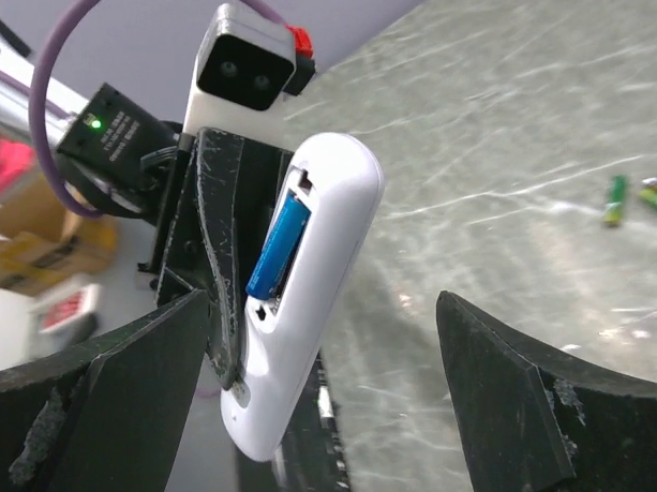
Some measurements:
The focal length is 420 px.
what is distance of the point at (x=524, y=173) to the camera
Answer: Somewhere near 15.6in.
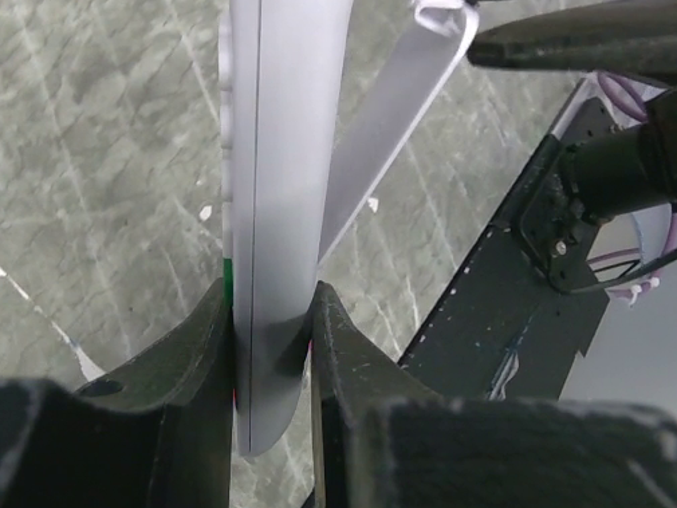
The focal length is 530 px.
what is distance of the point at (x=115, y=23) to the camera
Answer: Somewhere near 9.6in.
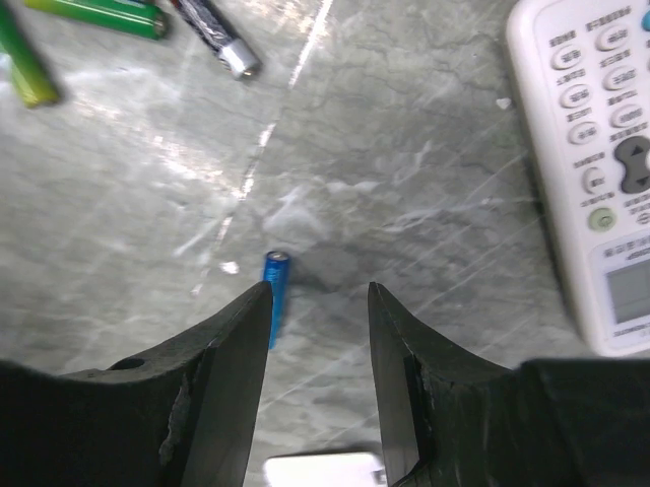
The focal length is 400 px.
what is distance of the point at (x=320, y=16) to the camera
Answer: Somewhere near 5.2in.
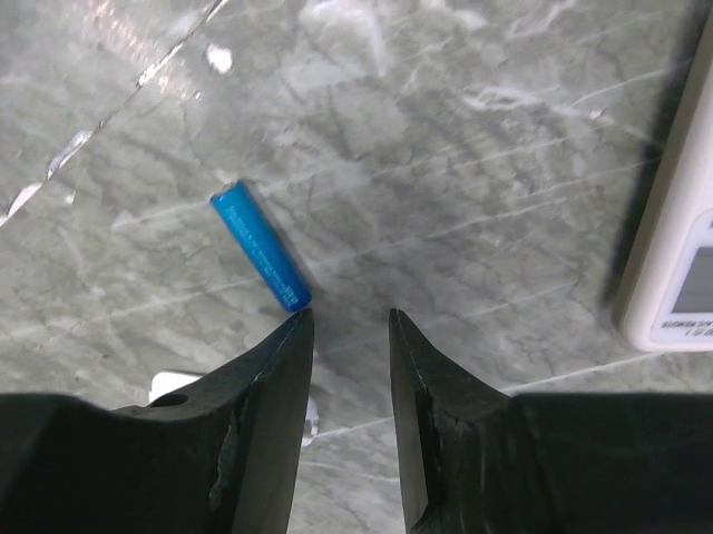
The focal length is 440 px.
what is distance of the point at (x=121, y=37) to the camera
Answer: Somewhere near 4.3in.
